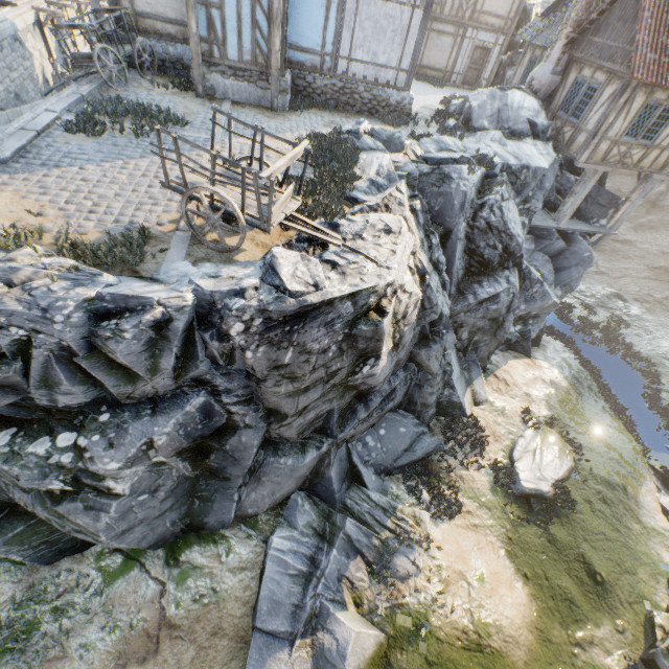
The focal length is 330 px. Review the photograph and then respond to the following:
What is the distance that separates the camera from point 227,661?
746 cm

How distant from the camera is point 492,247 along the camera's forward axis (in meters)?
12.4

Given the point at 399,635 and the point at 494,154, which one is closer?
the point at 399,635

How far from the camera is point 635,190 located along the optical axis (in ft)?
54.6

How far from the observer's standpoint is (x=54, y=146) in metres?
7.85

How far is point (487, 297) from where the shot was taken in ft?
40.7

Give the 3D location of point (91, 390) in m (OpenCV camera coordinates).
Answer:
(-3.98, 0.92, 5.48)

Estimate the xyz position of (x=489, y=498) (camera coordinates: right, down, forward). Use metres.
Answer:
(5.53, 5.82, 11.91)

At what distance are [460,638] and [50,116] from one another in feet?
56.2

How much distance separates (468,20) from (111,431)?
2732cm

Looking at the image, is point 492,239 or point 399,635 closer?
point 399,635

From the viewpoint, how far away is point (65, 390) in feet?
17.2

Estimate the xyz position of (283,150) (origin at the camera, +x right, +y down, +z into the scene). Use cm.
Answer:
(-152, -553, 1002)

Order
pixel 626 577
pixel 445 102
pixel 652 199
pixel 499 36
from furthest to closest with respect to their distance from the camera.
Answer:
1. pixel 652 199
2. pixel 499 36
3. pixel 445 102
4. pixel 626 577

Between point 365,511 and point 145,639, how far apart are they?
5.83 m

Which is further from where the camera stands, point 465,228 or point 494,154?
point 494,154

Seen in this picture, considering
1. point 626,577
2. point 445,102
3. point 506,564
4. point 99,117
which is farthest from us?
point 445,102

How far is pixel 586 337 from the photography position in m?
22.5

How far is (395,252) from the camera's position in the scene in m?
6.66

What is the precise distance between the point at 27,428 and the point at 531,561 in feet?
46.5

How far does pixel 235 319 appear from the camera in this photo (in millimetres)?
5199

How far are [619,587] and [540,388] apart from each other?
314 inches

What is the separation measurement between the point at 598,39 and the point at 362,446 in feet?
61.1
